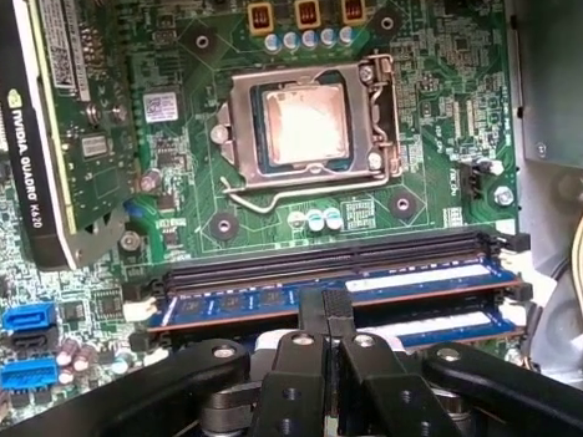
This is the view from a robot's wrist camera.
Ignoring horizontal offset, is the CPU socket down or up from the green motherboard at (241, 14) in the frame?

down

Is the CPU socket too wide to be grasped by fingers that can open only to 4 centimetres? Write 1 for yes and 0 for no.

1

